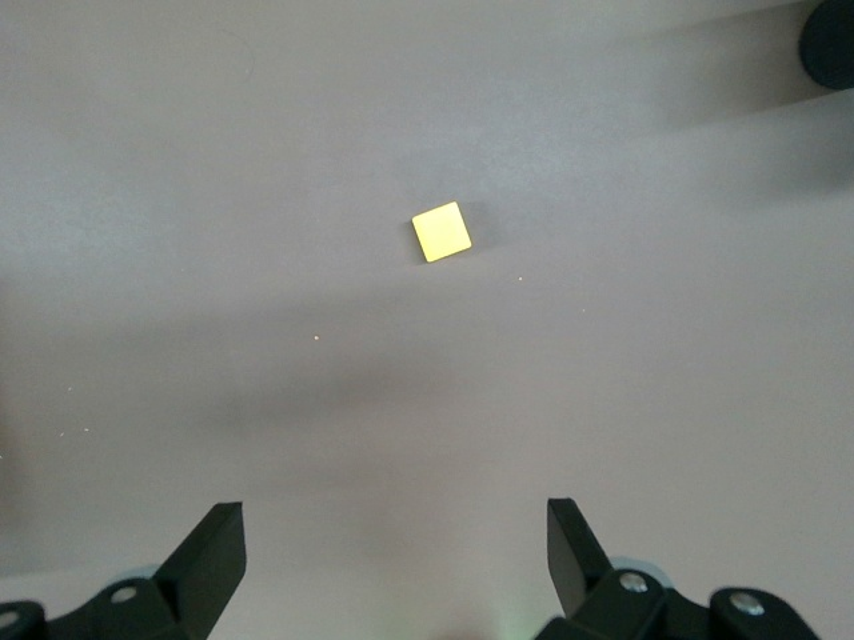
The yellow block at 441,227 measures 4.9 cm across.
